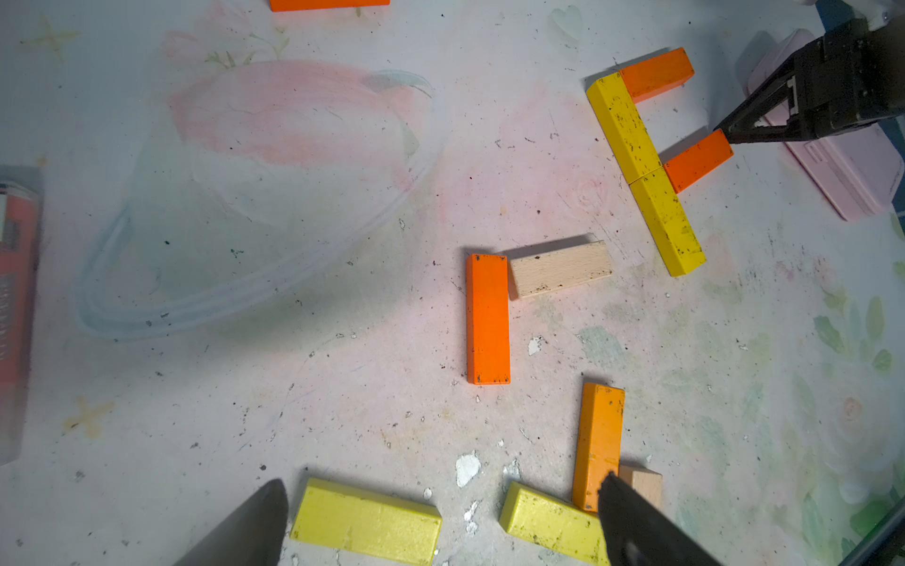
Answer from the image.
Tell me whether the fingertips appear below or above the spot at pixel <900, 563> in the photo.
Above.
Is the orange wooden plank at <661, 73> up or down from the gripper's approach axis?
Up.
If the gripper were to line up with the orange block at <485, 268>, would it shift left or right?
Right.
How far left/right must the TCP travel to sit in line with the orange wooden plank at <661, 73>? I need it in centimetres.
20.1 centimetres to the right.
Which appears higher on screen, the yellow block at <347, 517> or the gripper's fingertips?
The gripper's fingertips.
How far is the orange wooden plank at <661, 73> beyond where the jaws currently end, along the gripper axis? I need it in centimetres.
Around 28.7 centimetres.
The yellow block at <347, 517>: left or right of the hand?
Left.
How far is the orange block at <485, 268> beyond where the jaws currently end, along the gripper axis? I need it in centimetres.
Around 15.4 centimetres.
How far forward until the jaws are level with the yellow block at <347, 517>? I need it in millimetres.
Around 55 millimetres.
